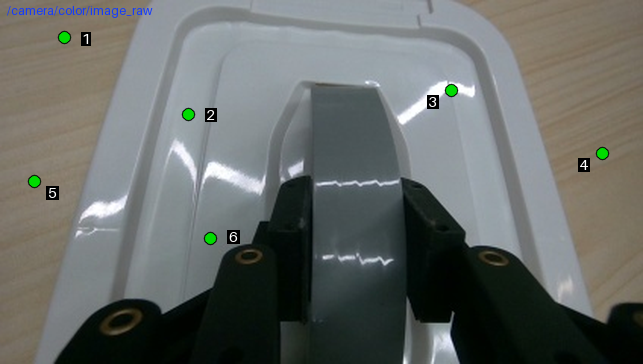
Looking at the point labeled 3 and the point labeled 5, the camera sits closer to the point labeled 5.
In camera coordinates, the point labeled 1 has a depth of 142 millimetres.
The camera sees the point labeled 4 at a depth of 155 millimetres.
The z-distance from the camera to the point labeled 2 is 134 millimetres.
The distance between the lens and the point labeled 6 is 118 millimetres.
